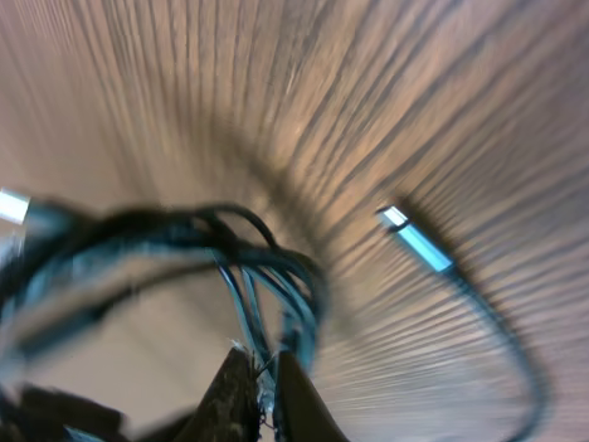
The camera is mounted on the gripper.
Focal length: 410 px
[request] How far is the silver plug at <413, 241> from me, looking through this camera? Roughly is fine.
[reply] Depth: 14 cm.
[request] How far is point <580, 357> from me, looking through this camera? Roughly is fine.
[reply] Depth: 14 cm.
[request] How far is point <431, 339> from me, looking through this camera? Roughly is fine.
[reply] Depth: 18 cm.
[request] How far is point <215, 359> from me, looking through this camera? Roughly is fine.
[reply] Depth: 50 cm.
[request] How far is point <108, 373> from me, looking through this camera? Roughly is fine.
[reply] Depth: 83 cm.
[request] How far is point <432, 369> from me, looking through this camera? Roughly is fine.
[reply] Depth: 20 cm.
